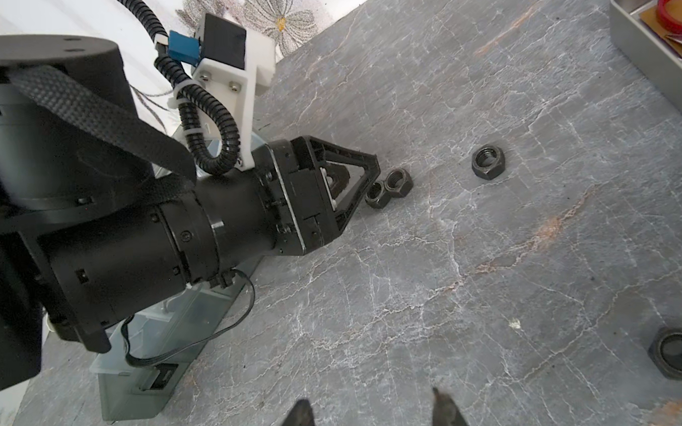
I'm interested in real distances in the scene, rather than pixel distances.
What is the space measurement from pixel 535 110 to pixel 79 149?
0.868ft

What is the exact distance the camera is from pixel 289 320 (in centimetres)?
30.9

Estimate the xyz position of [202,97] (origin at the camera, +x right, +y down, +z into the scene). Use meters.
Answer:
(-0.077, -0.061, 0.203)

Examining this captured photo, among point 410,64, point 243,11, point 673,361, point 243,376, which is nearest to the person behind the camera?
point 673,361

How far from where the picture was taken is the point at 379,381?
0.767ft

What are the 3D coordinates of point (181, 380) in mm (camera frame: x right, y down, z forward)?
(-167, 167, 374)

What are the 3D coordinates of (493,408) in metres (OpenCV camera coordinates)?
(0.087, 0.104, 0.184)

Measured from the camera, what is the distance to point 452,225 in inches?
9.61

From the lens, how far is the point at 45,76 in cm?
12.9

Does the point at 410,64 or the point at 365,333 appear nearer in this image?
the point at 365,333

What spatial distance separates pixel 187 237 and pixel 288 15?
0.428 meters

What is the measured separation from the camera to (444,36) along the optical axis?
0.327m

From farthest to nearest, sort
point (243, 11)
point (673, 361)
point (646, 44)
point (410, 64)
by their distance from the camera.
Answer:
1. point (243, 11)
2. point (410, 64)
3. point (646, 44)
4. point (673, 361)

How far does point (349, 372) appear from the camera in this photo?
25.1cm

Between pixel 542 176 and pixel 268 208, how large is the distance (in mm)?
179

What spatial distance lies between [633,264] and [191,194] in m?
0.244

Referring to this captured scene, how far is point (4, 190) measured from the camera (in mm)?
144

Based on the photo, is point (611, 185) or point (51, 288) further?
point (611, 185)

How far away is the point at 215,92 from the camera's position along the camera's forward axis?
0.717 feet

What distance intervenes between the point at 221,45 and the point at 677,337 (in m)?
0.279

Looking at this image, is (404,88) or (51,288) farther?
(404,88)

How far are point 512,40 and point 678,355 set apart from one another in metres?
0.237

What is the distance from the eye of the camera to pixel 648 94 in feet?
0.638
